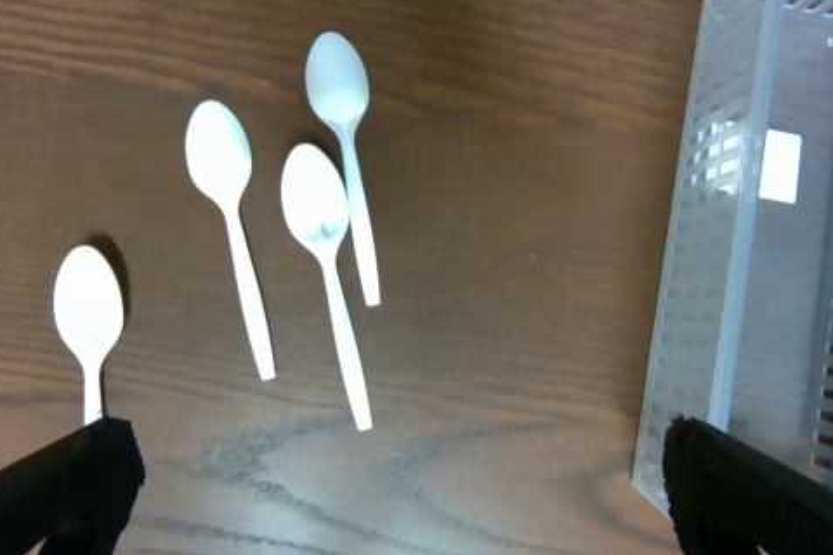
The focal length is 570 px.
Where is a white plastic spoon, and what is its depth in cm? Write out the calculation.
Location: (339, 92)
Edge pixels: (326, 33), (379, 298)
Size in pixels = √((379 − 326)² + (298 − 33)²) = 270 px
Real size ≈ 16.5 cm
Distance from the camera = focal length × real size ÷ size in pixels = 570 × 16.5 ÷ 270 = 34.8 cm
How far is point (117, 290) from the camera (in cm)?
32.2
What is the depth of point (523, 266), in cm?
34.4
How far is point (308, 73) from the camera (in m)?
0.34
